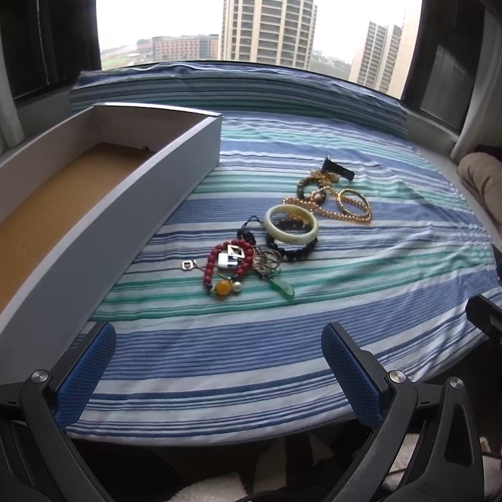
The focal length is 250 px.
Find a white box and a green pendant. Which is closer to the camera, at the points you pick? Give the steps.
White box: at (52, 305), depth ≈ 18.5 cm
Green pendant: at (284, 287), depth ≈ 28.2 cm
Comparison: 18.5 < 28.2
Answer: white box
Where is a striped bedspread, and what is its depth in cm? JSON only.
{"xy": [200, 368], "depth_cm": 22.3}
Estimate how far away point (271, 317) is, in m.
0.262
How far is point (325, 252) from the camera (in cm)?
32.2
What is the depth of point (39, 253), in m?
0.296
